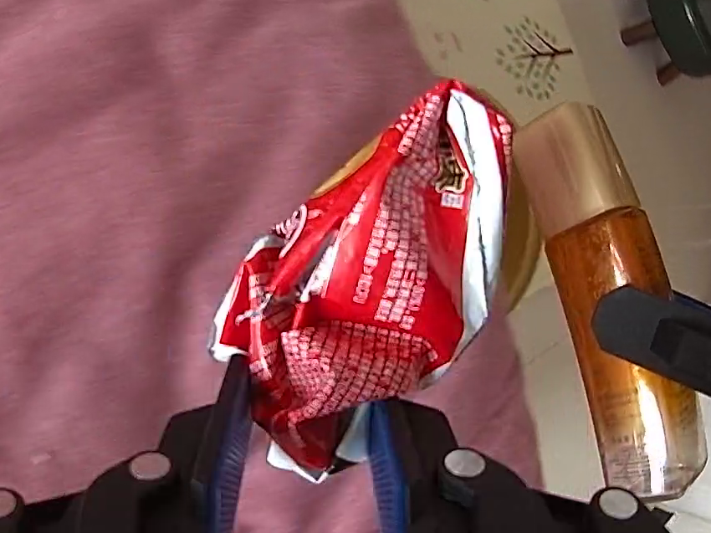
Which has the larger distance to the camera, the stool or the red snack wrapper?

The farther one is the stool.

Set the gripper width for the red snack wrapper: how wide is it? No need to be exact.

Around 4 cm, I'd say.

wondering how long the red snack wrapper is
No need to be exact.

I'd guess 7 cm.

